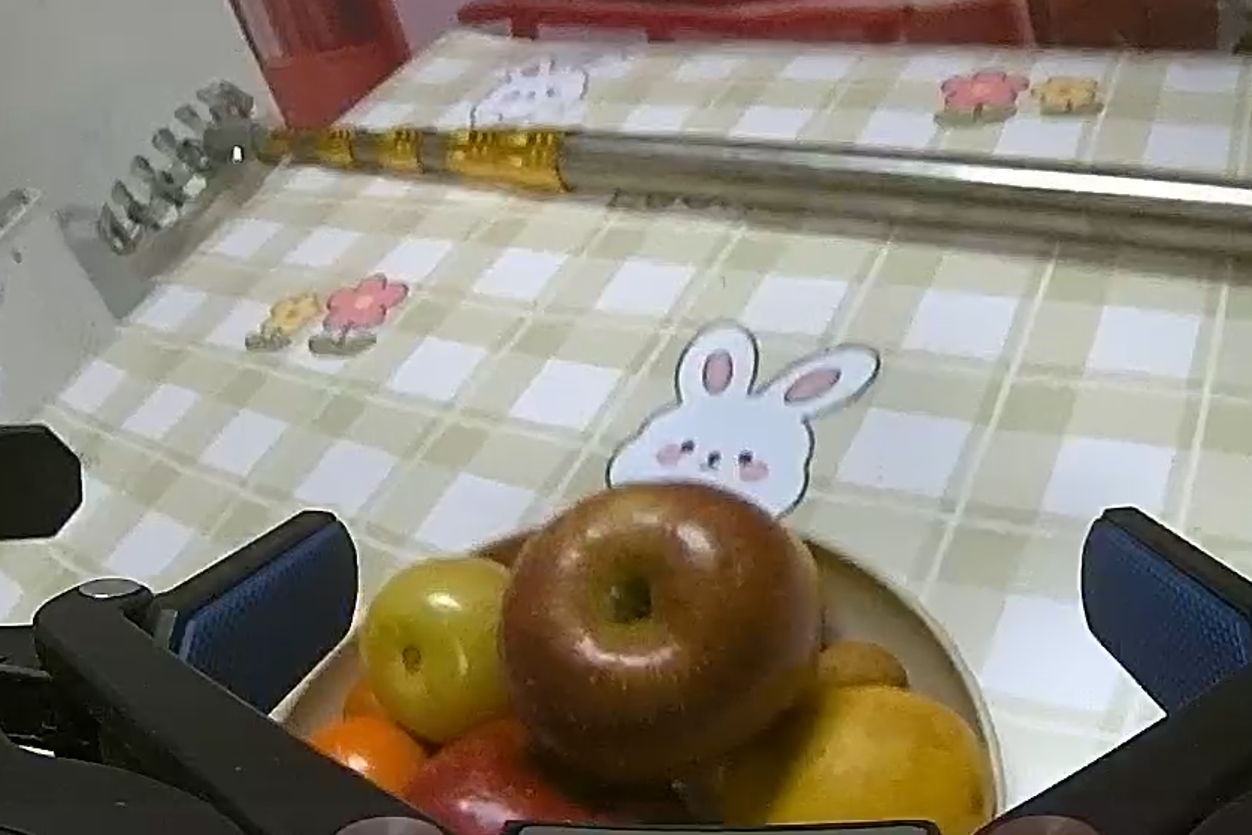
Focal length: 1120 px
(1) how wide is the dark red apple at (659,625), more than 8 centimeters? Answer yes or no.
Solution: no
